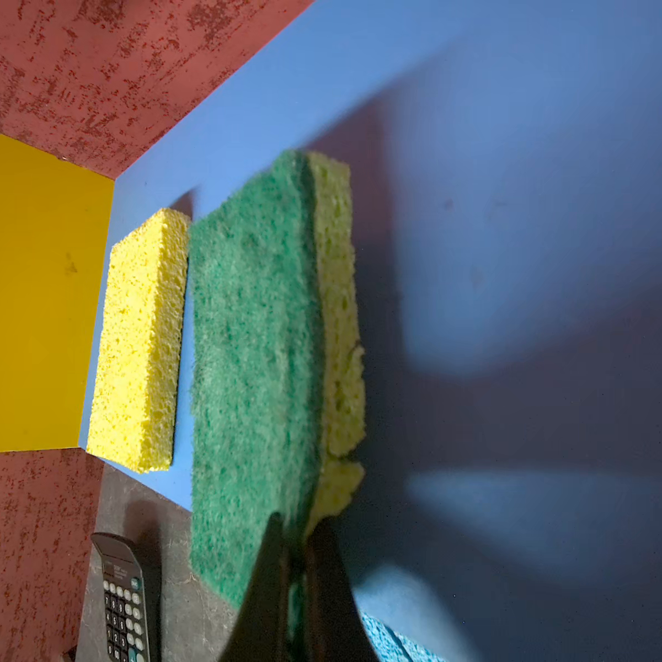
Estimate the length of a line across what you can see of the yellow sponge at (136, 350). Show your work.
True size ≈ 12.0 cm
Opposite edges: (128, 467), (147, 219)
Size in pixels = sqrt((147 - 128)^2 + (467 - 219)^2) = 249 px
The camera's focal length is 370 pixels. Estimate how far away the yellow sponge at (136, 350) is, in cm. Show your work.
Depth = focal length * true size / size in pixels = 370 * 12.0 / 249 = 17.8 cm
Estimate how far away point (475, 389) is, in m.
0.087
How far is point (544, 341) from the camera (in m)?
0.079
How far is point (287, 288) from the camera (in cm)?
9.6
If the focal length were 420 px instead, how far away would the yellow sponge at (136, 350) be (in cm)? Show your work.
Depth = focal length * true size / size in pixels = 420 * 12.0 / 249 = 20.2 cm
